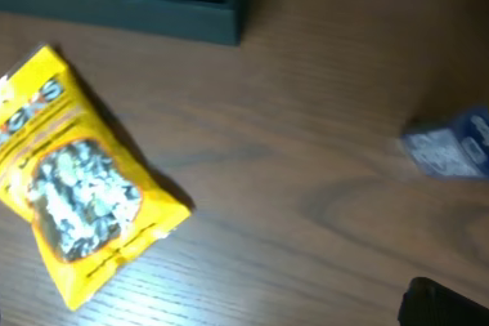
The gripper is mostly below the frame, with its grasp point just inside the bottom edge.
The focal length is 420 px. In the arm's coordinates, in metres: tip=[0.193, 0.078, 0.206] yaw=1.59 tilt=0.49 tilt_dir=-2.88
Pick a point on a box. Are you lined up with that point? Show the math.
Box: pixel (189, 5)
Spot straight below the gripper: (233, 217)
Gap right in the image: about -0.023 m
Gap up in the image: about 0.127 m
Image right, in the arm's axes = (cos(yaw), sin(yaw)) = (cos(1.59), sin(1.59)) = (-0.019, 1.000)
Image up, in the arm's axes = (-sin(yaw), cos(yaw)) = (-1.000, -0.019)
Move = gap right * image right + gap up * image up = -0.023 * (-0.019, 1.000) + 0.127 * (-1.000, -0.019) = (-0.127, -0.025) m
Target = tip + move = (0.193, 0.078) + (-0.127, -0.025) = (0.066, 0.053) m
Length of the move = sqrt((-0.127)^2 + (-0.025)^2) = 0.129 m
Lined up (within 0.02 m)? 0.129 >= 0.02, so no
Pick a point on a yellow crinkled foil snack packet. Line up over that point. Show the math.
Yellow crinkled foil snack packet: pixel (35, 148)
Spot straight below the gripper: (233, 217)
Gap right in the image: about -0.139 m
Gap up in the image: about 0.049 m
Image right, in the arm's axes = (cos(yaw), sin(yaw)) = (cos(1.59), sin(1.59)) = (-0.019, 1.000)
Image up, in the arm's axes = (-sin(yaw), cos(yaw)) = (-1.000, -0.019)
Move = gap right * image right + gap up * image up = -0.139 * (-0.019, 1.000) + 0.049 * (-1.000, -0.019) = (-0.046, -0.140) m
Target = tip + move = (0.193, 0.078) + (-0.046, -0.140) = (0.147, -0.062) m
Length of the move = sqrt((-0.046)^2 + (-0.140)^2) = 0.147 m
Lined up already (within 0.02 m)? 0.147 >= 0.02, so no
